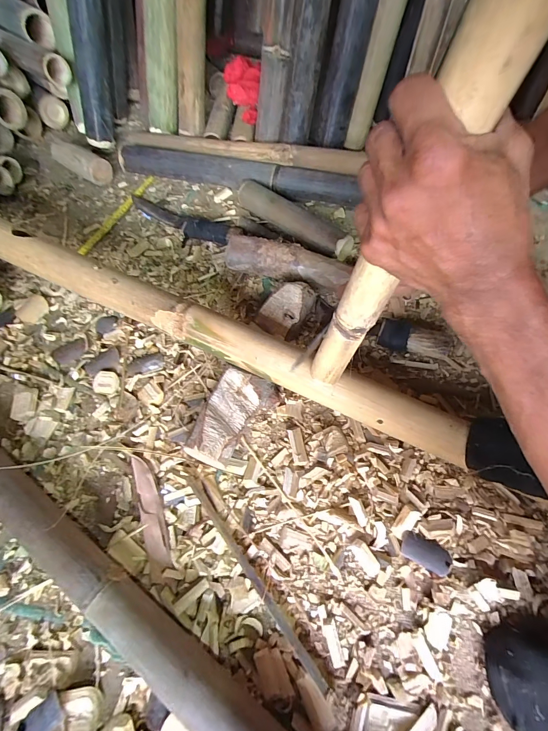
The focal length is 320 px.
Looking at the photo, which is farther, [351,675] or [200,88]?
[200,88]

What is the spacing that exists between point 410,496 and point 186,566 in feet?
1.04

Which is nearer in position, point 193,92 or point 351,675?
point 351,675

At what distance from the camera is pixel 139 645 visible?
0.34 m

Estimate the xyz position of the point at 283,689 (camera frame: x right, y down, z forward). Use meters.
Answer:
(0.011, 0.369, 0.364)

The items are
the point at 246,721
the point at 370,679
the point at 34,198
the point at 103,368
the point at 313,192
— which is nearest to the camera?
the point at 246,721

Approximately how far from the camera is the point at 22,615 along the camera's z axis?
1.343 ft

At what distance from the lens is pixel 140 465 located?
0.48 m

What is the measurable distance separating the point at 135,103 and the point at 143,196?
1.113 feet

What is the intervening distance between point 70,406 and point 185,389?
0.624ft

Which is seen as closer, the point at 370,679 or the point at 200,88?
the point at 370,679

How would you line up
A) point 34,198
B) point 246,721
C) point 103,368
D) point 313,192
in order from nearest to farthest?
point 246,721
point 103,368
point 313,192
point 34,198

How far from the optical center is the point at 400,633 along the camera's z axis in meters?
0.39

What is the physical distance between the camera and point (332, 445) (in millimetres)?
481

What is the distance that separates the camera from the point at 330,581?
0.41 metres

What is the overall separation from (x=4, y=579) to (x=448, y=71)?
0.68 metres

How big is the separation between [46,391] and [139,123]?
0.74m

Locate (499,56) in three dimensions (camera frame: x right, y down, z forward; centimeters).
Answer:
(10.6, -14.5, 15.0)

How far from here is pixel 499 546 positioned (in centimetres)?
41.9

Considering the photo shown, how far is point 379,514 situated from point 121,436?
39.9cm

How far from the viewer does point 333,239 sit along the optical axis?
597 mm

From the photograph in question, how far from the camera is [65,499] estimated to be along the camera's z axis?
46.7 centimetres

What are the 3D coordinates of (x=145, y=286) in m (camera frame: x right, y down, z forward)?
(-0.196, -0.121, 0.489)
